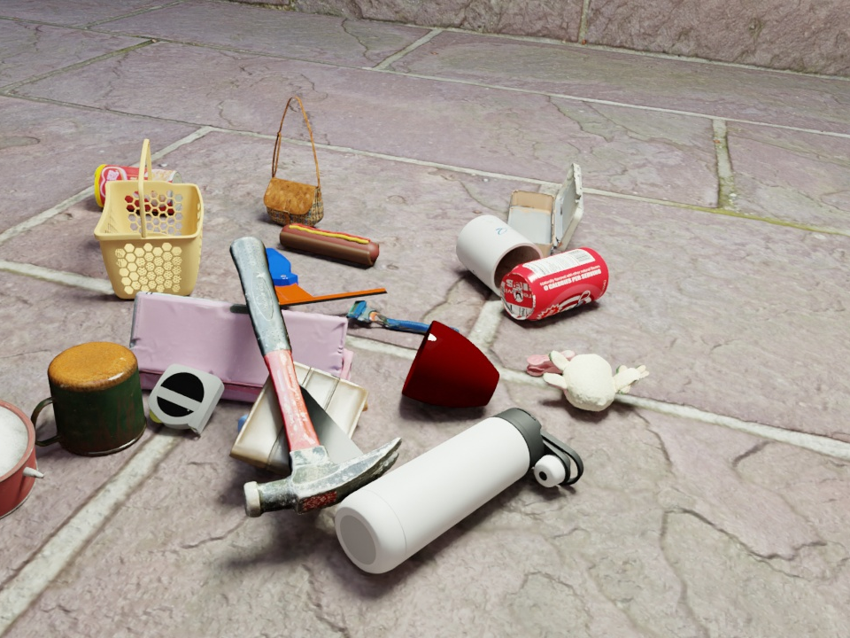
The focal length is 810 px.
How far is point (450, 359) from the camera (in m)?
0.841
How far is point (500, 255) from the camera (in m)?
1.092
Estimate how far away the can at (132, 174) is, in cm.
126.9
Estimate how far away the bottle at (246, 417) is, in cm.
80.4
